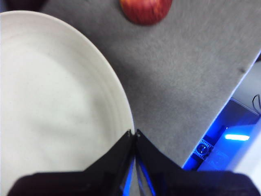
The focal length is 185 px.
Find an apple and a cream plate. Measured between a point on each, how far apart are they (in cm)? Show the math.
Apple: at (146, 9), depth ≈ 22.7 cm
Cream plate: at (53, 94), depth ≈ 16.2 cm
Difference across the image ≈ 13.5 cm
Depth difference = 22.7 - 16.2 = 6.5 cm
Straight-line distance = sqrt(difference across the image^2 + depth difference^2) = sqrt(13.5^2 + 6.5^2) = 15.0 cm
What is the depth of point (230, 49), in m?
0.247
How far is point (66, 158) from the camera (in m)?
0.167
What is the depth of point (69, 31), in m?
0.134
